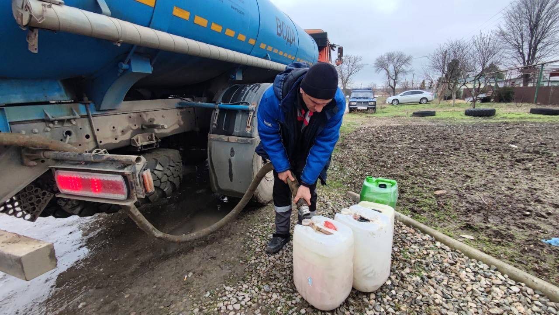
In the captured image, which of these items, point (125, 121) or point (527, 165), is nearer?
point (125, 121)

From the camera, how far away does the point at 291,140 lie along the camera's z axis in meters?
2.10

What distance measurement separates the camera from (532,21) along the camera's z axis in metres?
21.7

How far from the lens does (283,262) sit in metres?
2.17

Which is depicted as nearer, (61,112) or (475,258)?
(61,112)

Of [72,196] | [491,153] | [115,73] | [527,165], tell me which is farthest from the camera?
[491,153]

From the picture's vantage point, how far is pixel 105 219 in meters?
3.02

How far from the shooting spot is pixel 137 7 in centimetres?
169

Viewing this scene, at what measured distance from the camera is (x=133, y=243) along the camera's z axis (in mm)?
2553

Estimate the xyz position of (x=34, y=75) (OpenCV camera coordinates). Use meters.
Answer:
(-1.51, -0.50, 1.62)

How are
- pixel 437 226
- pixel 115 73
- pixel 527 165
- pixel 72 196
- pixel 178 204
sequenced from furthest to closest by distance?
pixel 527 165 → pixel 178 204 → pixel 437 226 → pixel 115 73 → pixel 72 196

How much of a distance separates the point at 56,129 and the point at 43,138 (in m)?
0.24

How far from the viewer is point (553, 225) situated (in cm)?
254

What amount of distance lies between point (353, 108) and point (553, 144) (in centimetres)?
1127

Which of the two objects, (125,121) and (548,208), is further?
(548,208)

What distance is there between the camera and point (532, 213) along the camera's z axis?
2.78 m

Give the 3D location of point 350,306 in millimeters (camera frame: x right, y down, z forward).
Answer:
(458, 963, 1710)

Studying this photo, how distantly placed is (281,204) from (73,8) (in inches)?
73.1

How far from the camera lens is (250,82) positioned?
12.7 feet

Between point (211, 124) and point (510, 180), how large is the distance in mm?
4074

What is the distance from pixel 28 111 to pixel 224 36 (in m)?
1.57

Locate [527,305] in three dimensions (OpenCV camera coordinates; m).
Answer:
(1.58, 0.94, 1.67)

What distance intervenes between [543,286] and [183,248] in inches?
108
